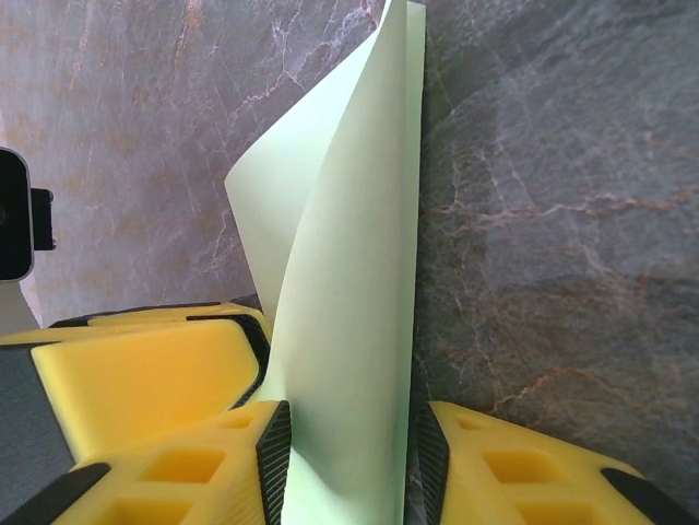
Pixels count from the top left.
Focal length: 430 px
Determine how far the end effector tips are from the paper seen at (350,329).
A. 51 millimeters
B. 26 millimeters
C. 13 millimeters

B. 26 millimeters

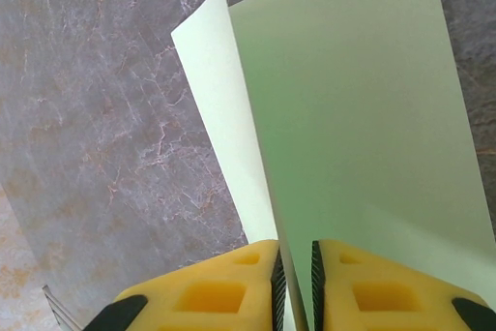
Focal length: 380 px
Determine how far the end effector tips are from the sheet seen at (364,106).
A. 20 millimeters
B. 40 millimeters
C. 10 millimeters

B. 40 millimeters

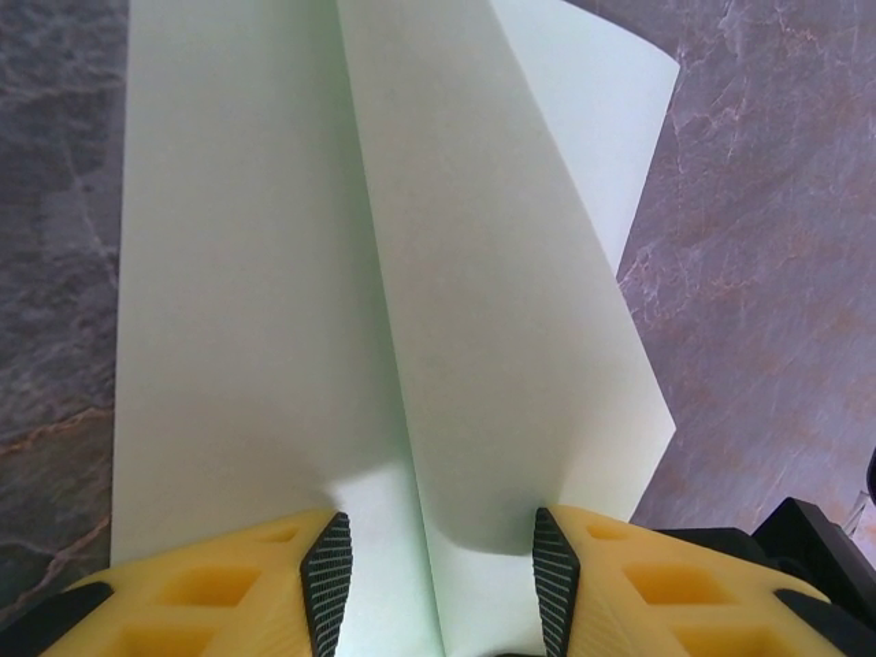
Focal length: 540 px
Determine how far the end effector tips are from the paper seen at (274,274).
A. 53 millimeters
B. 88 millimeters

A. 53 millimeters

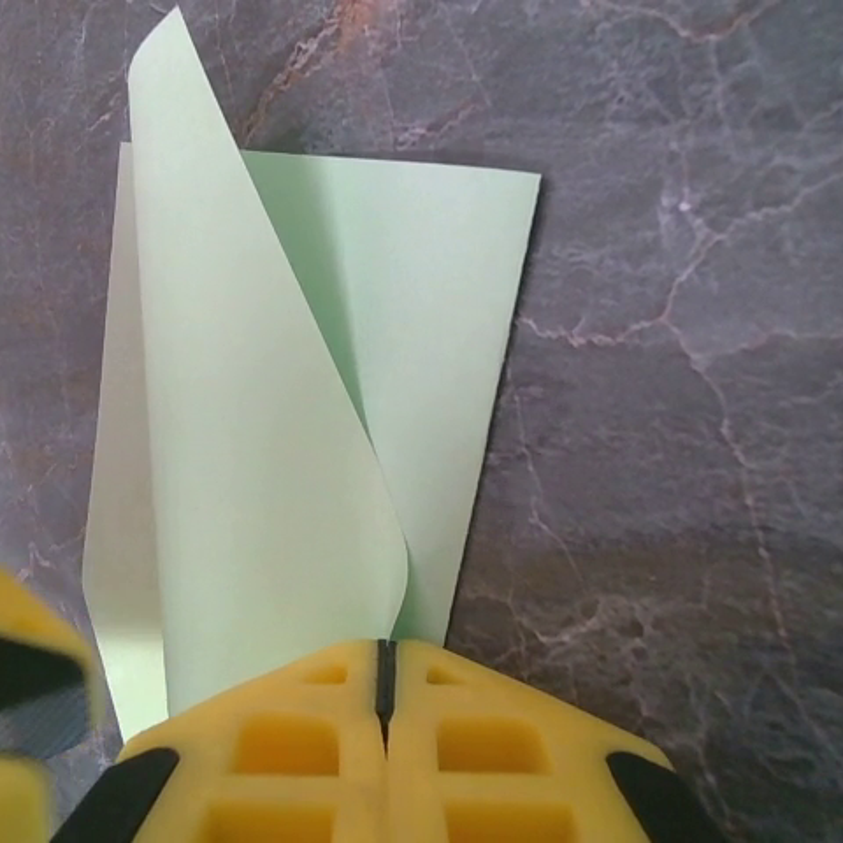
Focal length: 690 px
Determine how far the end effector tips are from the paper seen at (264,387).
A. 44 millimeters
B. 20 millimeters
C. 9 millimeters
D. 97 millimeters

A. 44 millimeters

